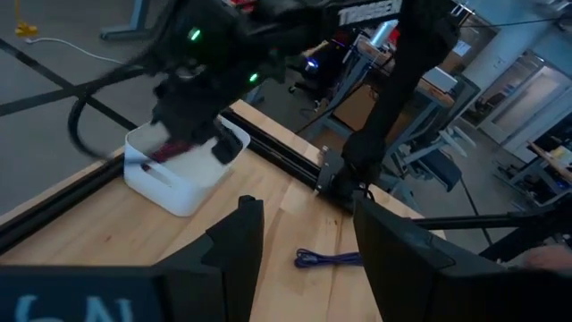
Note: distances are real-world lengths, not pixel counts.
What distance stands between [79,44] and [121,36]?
42.4cm

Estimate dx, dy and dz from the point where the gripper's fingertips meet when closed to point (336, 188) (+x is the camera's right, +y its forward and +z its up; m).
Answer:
(0.102, 0.560, -0.037)

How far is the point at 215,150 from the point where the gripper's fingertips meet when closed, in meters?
0.319

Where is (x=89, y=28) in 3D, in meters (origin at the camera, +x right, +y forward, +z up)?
(-1.612, 2.328, 1.103)

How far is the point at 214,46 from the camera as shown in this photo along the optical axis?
29.6 centimetres

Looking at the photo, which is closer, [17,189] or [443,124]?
[17,189]

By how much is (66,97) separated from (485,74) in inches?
226.89

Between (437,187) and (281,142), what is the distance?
3.266 metres

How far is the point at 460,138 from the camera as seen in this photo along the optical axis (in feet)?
8.237

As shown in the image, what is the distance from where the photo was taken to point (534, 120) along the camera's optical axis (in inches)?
193.74

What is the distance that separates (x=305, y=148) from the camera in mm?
793

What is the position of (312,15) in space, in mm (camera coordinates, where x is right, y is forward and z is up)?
(27, 319, 164)

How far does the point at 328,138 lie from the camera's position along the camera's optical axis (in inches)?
94.90

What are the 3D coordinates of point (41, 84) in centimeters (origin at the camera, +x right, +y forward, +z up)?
(-142.2, 165.2, 45.8)

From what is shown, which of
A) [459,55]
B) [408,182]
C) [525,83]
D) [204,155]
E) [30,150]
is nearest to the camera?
[204,155]

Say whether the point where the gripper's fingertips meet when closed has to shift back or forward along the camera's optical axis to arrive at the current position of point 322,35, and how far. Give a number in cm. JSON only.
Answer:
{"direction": "forward", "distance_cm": 22.8}

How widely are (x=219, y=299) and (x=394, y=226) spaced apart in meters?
0.050

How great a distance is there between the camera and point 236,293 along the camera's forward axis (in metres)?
0.068

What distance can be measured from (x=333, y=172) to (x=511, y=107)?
5.846m

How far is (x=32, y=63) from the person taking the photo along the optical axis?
1.735 meters

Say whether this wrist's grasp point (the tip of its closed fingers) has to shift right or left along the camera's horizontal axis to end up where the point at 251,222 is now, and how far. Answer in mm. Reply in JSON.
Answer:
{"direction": "left", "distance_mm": 20}

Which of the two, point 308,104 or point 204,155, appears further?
point 308,104

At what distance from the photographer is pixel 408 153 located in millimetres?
2339

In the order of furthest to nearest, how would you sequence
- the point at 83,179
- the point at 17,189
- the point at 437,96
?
the point at 437,96, the point at 17,189, the point at 83,179

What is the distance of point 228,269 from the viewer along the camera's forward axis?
60 mm

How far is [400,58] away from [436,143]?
1.911 meters

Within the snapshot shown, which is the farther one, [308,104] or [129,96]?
[308,104]
